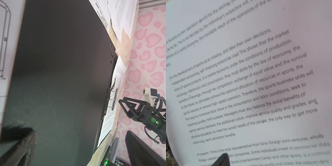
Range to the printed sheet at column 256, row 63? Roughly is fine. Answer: about 0.12 metres
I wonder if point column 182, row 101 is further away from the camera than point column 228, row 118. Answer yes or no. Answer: yes
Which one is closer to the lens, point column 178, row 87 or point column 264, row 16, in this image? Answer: point column 264, row 16
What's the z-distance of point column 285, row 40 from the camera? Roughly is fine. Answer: about 0.10 metres
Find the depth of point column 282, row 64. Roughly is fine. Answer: about 0.11 metres
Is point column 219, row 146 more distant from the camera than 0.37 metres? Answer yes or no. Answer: no
